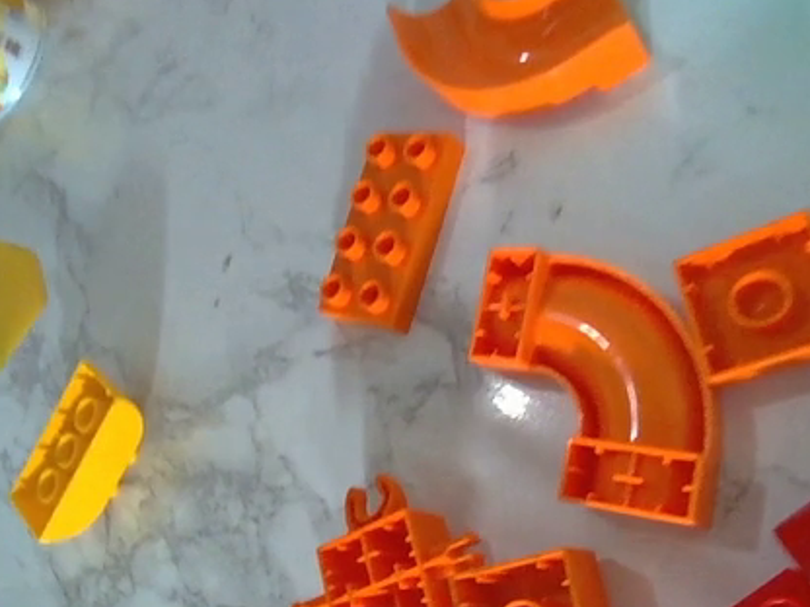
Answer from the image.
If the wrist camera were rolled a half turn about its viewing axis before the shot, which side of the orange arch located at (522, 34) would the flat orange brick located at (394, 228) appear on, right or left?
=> right
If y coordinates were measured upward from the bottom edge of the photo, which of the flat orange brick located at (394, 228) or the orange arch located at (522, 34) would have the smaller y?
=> the flat orange brick
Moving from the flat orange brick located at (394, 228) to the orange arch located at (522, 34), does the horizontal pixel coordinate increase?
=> yes
